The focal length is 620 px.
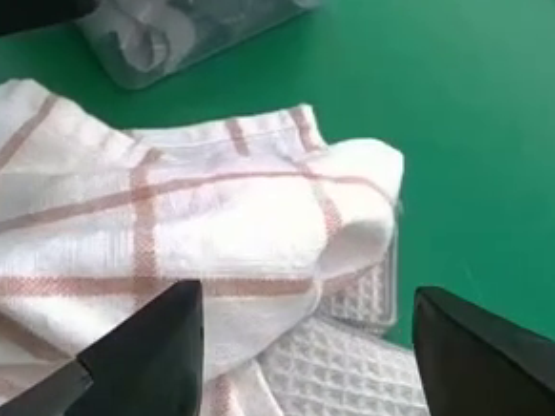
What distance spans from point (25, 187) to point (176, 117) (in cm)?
11.3

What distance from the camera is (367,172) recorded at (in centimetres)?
23.6

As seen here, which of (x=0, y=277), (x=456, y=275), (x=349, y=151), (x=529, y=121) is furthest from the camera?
(x=529, y=121)

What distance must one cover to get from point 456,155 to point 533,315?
0.312ft

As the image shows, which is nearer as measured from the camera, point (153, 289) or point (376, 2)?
point (153, 289)

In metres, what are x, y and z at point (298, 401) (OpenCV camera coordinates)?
(0.007, 0.069, 0.221)

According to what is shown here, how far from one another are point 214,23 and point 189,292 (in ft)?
0.785

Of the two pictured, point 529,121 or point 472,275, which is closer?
point 472,275

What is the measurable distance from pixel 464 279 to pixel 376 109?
0.106m

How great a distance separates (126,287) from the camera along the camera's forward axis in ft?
0.624

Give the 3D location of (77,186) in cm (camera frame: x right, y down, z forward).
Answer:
(-7.1, -0.8, 21.4)

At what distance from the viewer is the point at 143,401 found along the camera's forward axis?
70mm

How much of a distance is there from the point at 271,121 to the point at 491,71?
15.6 cm

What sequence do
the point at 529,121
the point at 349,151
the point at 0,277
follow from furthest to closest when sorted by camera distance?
the point at 529,121
the point at 349,151
the point at 0,277

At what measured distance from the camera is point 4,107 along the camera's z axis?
0.269 m

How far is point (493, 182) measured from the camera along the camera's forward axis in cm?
34.6

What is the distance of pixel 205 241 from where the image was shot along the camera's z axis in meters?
0.196

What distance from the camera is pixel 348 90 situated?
35.5 cm

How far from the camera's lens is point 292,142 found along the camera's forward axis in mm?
307

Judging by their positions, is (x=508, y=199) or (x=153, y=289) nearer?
(x=153, y=289)

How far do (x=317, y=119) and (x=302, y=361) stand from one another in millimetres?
156

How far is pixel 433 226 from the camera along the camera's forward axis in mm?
326

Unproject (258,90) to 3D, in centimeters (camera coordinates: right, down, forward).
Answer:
(-1.1, -6.5, 34.2)
